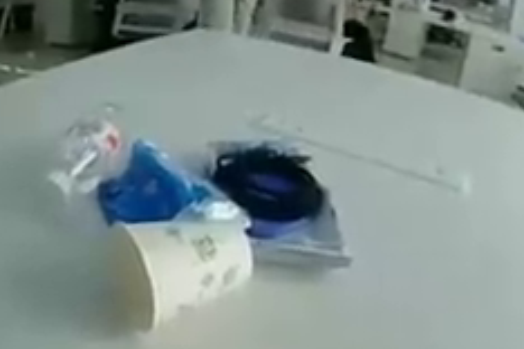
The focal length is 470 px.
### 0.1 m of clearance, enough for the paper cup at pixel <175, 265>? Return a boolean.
True

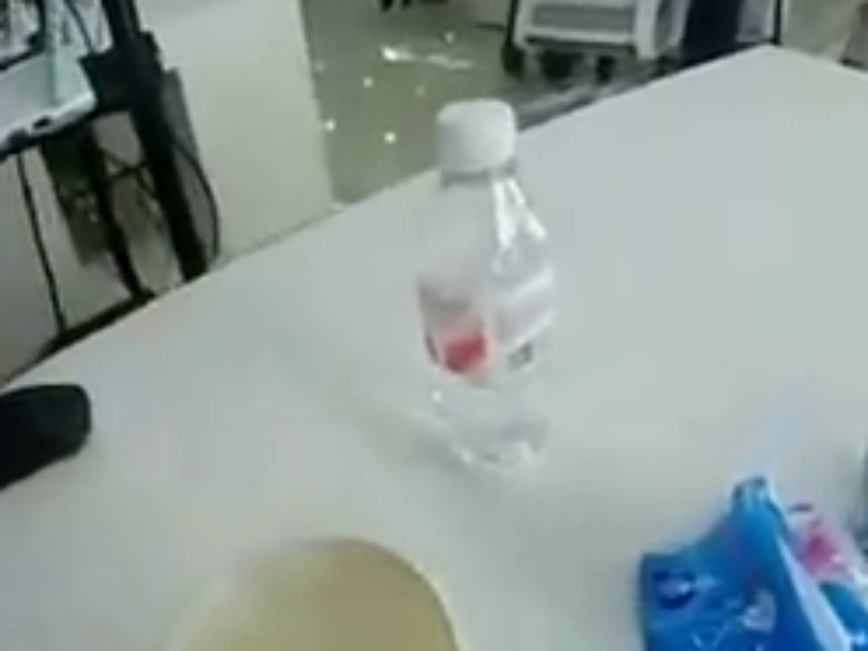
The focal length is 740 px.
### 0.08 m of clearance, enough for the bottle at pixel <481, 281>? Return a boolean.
True

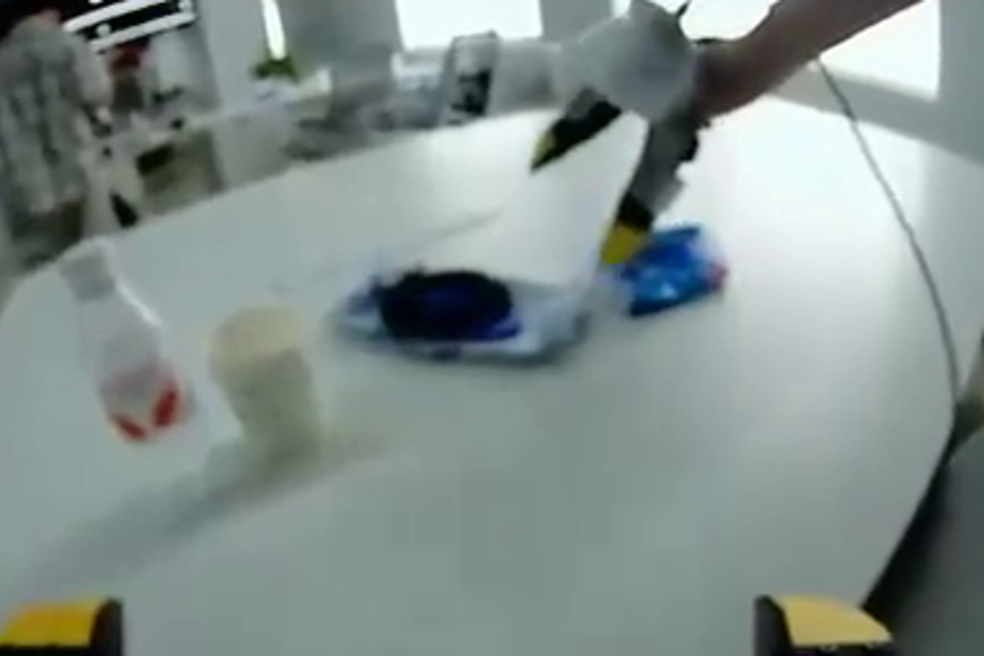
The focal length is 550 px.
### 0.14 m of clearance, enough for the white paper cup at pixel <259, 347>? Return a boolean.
True

